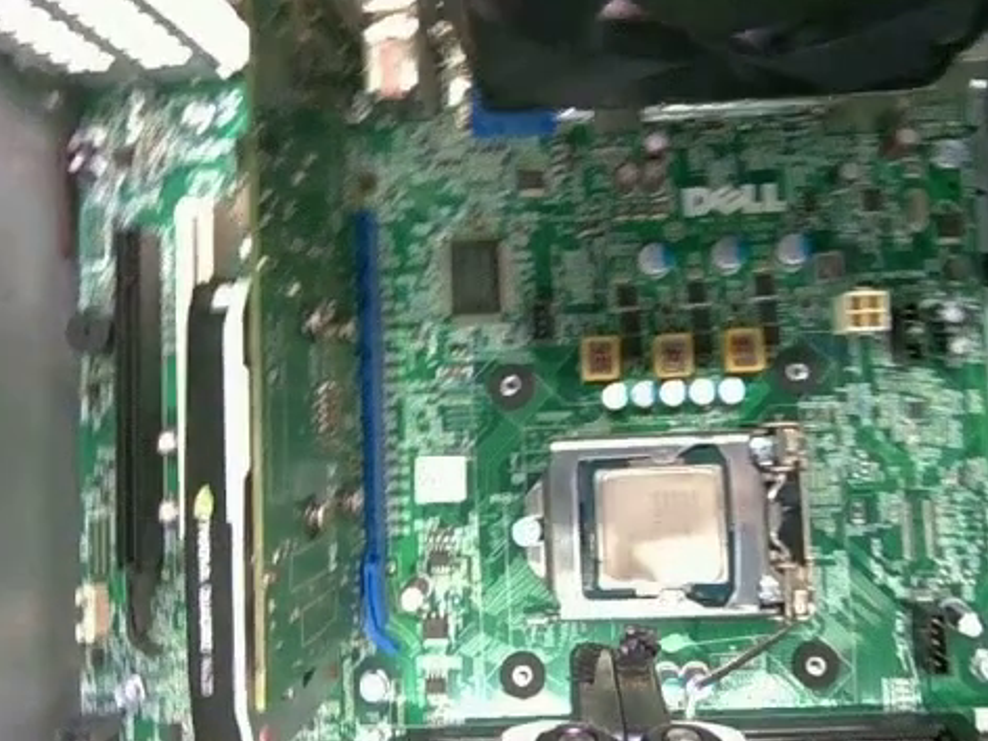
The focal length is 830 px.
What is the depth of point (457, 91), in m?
0.225
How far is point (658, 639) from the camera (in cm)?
21.2
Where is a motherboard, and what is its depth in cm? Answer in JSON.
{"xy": [465, 394], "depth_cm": 22.0}
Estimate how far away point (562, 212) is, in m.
0.222
